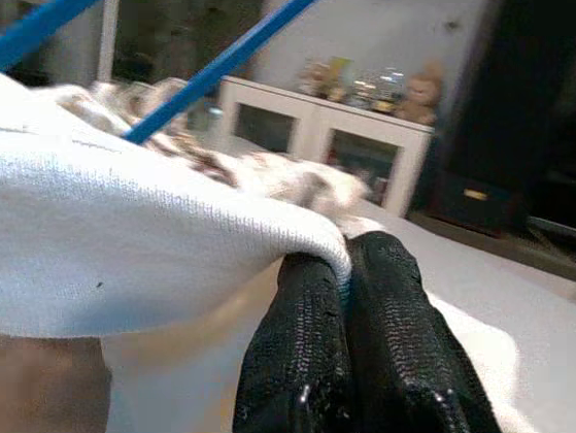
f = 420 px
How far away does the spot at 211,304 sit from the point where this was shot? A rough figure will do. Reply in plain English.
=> Its depth is about 4in.
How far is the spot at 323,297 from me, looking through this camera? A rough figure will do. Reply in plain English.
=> Roughly 3in from the viewpoint.
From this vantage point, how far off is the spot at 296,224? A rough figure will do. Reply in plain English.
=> The camera is 3in from the spot at 296,224.
